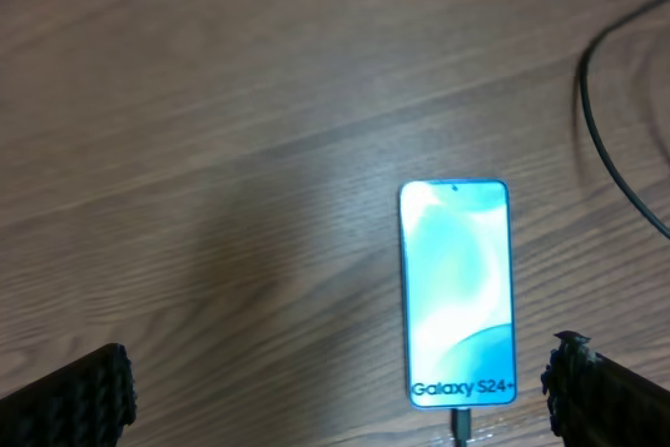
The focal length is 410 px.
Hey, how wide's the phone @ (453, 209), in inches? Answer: 2.9 inches
